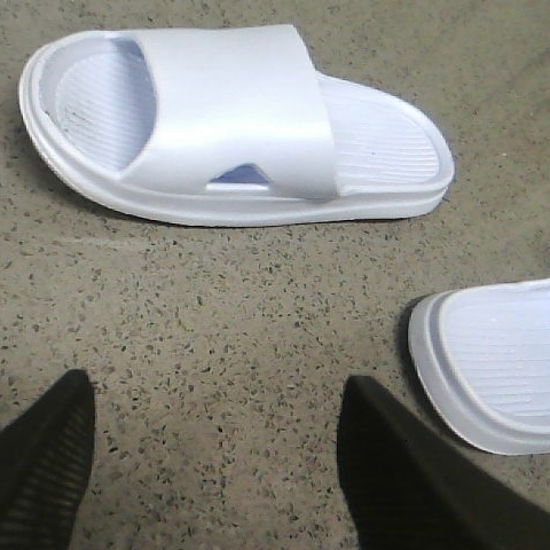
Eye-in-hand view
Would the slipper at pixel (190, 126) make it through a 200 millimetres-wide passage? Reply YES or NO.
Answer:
YES
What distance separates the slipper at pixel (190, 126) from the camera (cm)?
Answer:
22.3 centimetres
